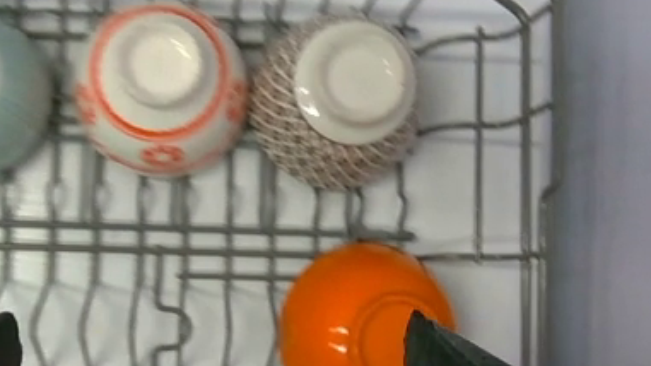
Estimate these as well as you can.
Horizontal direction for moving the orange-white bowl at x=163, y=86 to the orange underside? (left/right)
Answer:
right
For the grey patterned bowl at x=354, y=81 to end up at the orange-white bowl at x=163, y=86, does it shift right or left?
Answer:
left
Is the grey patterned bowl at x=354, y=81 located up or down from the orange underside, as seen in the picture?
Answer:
up
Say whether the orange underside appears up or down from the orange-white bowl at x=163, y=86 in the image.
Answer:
down
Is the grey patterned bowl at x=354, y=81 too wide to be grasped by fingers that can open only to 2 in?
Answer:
yes
